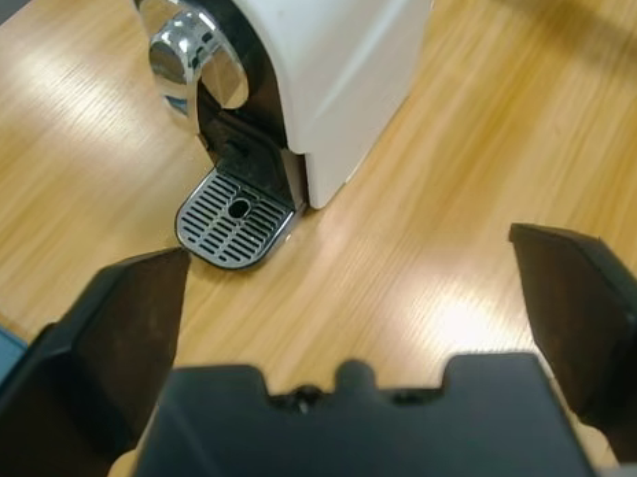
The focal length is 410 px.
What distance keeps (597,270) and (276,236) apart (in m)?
0.28

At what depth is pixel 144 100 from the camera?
433 mm

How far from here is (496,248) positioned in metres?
0.36

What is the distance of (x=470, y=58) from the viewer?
0.46m

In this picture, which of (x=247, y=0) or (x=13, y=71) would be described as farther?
(x=13, y=71)

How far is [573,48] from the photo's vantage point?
46.2 cm

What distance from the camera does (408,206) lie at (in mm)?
381

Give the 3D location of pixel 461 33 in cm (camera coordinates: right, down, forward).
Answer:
(16.2, -22.9, 47.2)

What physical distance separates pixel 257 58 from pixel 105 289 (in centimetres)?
16.7

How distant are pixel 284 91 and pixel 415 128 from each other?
22.7 centimetres

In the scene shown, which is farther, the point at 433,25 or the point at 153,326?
the point at 433,25

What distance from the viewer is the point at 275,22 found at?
0.655ft

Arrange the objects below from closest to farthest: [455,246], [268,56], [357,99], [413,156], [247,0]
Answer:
1. [247,0]
2. [268,56]
3. [357,99]
4. [455,246]
5. [413,156]

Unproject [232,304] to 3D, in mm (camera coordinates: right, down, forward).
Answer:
(-72, 56, 344)

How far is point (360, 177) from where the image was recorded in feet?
1.30

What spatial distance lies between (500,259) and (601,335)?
30.1cm

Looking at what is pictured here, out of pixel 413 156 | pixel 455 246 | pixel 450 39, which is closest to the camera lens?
pixel 455 246

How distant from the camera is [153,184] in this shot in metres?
0.39

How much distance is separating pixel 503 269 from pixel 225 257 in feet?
0.79

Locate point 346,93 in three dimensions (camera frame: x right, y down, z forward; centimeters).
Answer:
(2.0, -9.7, 28.7)

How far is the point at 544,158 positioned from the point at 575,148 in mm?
37

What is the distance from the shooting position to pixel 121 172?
39.8cm

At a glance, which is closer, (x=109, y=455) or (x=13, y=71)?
(x=109, y=455)
